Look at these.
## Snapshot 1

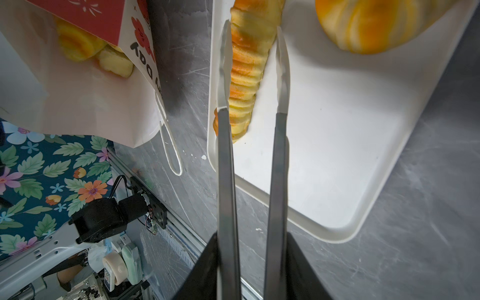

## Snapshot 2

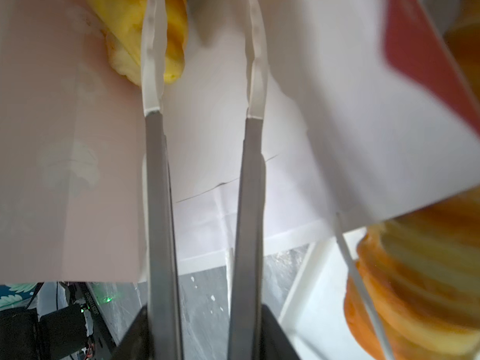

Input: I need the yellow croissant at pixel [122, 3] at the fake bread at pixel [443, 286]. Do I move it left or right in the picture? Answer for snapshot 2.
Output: right
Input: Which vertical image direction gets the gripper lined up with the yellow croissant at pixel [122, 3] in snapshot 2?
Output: up
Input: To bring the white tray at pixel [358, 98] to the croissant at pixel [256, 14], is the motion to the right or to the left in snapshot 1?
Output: left
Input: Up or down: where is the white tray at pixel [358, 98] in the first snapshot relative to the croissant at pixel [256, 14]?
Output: down
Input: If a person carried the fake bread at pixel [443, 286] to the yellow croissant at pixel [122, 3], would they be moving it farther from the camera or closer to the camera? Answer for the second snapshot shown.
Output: farther
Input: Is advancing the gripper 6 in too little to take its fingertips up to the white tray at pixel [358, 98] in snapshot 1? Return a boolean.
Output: false
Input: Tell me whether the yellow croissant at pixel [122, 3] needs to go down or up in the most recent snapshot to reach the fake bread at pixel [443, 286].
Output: down
